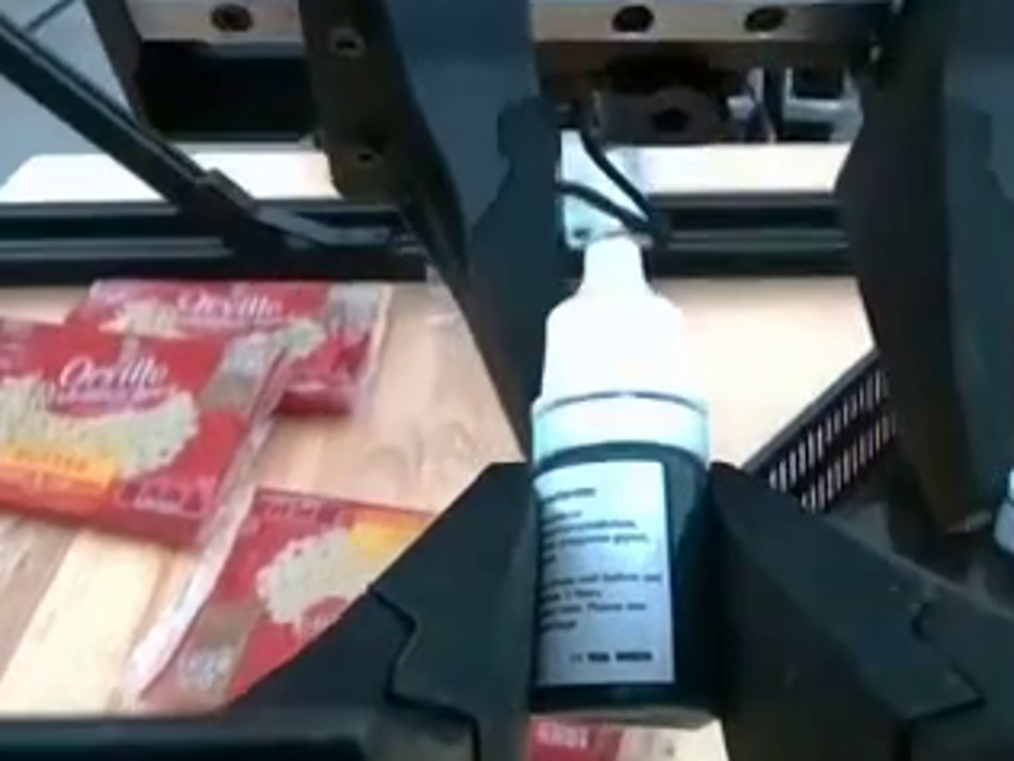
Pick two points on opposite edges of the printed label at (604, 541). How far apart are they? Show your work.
Physical span ≈ 1.8 cm
Endpoints: (604, 463), (604, 682)
Span in the image = 682 - 463 = 219 px
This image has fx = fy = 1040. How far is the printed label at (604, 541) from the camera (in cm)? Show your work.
Distance from the camera = focal length × physical span / span in the image = 1040 × 1.8 / 219 = 8.5 cm
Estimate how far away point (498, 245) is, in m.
0.12
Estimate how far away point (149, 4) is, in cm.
15.2
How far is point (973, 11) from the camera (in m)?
0.13
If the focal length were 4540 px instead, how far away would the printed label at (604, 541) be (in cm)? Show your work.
Distance from the camera = focal length × physical span / span in the image = 4540 × 1.8 / 219 = 37.3 cm
